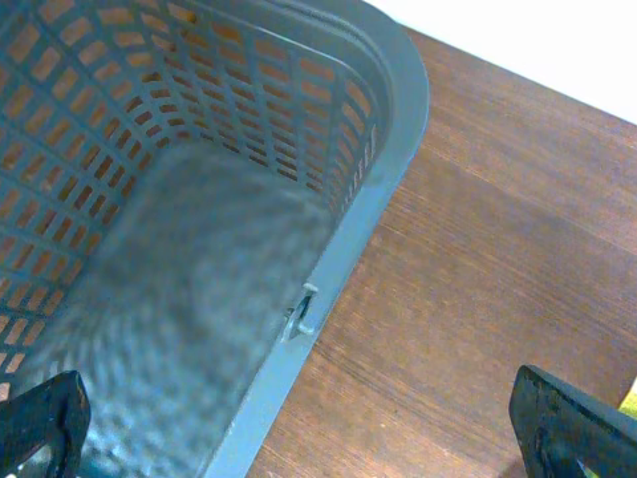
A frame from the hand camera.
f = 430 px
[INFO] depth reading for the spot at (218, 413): 43 cm
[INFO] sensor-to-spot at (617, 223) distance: 49 cm
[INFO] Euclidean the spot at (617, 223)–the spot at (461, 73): 25 cm
